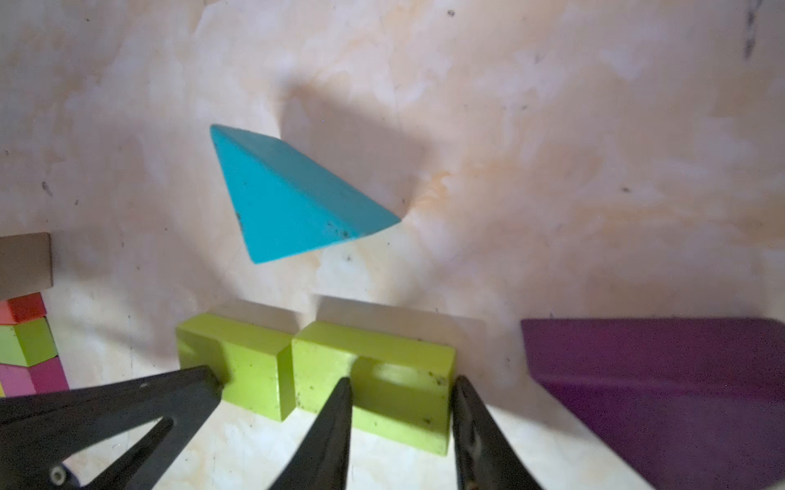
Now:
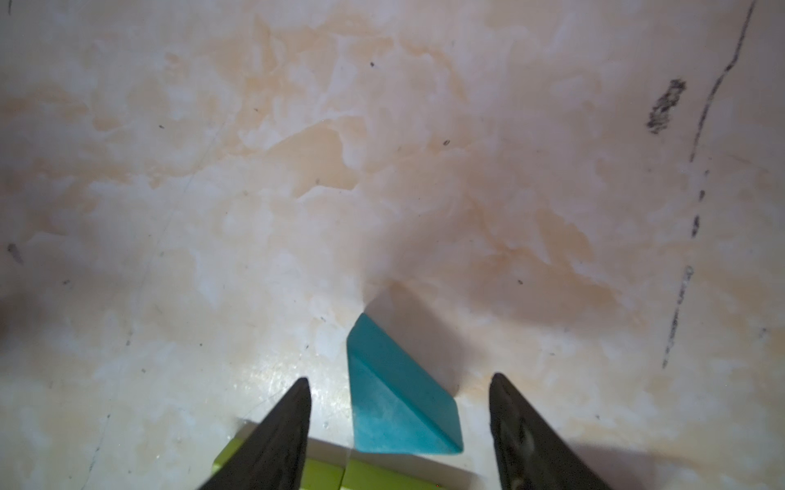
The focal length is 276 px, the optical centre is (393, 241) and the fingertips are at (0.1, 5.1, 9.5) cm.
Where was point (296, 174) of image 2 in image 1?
[187, 6]
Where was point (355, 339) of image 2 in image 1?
[229, 128]
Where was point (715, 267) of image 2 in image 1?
out of view
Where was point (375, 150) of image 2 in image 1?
out of view
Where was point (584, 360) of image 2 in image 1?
[581, 98]
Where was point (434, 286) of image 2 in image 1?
[345, 73]
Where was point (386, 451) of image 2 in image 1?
[283, 254]
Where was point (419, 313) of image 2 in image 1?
[335, 116]
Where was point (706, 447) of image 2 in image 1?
out of view
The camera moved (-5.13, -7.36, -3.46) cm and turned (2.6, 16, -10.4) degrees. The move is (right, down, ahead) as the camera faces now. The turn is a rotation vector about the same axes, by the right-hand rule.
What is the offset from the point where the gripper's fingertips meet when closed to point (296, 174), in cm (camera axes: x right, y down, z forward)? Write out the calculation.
Match in image 1: (187, 6)
Lens distortion: small
Without the rotation = (187, 6) rotated by (-2.6, -16, 10.4) degrees = (111, -81)
Disparity in y = -81 - 174 = -255 px
Pixels from centre = -81 - 241 = -322 px
Depth = (focal length · move down - pixels from centre · move ahead) / disparity = (276 · (-7.36) - (-322) · (-3.46)) / (-255) = (-2031.36 - 1114.12) / (-255) = -3145.48 / (-255) = 12.3 cm
Right of the camera ≈ -4.3 cm
Down from the camera ≈ -2.8 cm
Offset = (right, down, depth) - fingertips = (-4.3, -2.8, 12.3) - (0.1, 5.1, 9.5) = (-4.4, -7.9, 2.8) cm
Is that point where the fingertips would close? no
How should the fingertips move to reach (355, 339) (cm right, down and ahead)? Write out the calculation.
Match in image 1: (229, 128)
Lens distortion: small
Without the rotation = (229, 128) rotated by (-2.6, -16, 10.4) degrees = (137, 77)
Disparity in y = 77 - 339 = -262 px
Pixels from centre = 77 - 241 = -164 px
Depth = (focal length · move down - pixels from centre · move ahead) / disparity = (276 · (-7.36) - (-164) · (-3.46)) / (-262) = (-2031.36 - 567.44) / (-262) = -2598.8 / (-262) = 9.9 cm
Right of the camera ≈ -1.3 cm
Down from the camera ≈ 3.3 cm
Offset = (right, down, depth) - fingertips = (-1.3, 3.3, 9.9) - (0.1, 5.1, 9.5) = (-1.4, -1.8, 0.4) cm
Is that point where the fingertips would close? maybe
